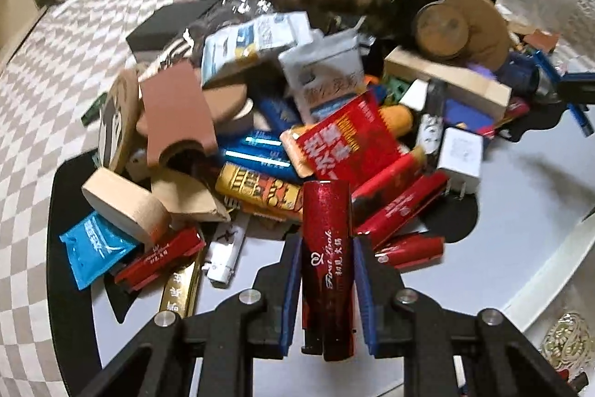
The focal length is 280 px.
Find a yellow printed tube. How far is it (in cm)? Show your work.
Location: (260, 185)
Edges: (257, 205), (268, 175)
Size in pixels = √((268 − 257)² + (205 − 175)²) = 32 px
Real size ≈ 1.9 cm
Depth = focal length × real size ÷ size in pixels = 280 × 1.9 ÷ 32 = 16.6 cm
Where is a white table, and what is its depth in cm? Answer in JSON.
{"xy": [535, 187], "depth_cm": 19.0}
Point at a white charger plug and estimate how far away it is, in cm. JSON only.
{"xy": [461, 155], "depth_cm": 17.6}
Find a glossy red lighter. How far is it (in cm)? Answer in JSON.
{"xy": [327, 261], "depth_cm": 10.8}
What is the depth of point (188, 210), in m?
0.158
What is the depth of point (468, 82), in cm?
20.4
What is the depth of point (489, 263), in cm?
16.2
